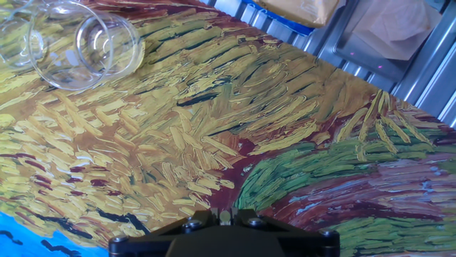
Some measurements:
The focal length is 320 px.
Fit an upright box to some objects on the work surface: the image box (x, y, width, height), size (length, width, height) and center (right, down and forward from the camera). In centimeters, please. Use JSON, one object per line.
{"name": "clear wine glass", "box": [76, 13, 68, 67], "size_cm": [9.3, 7.5, 2.8], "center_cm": [-15.9, -11.5, 44.0]}

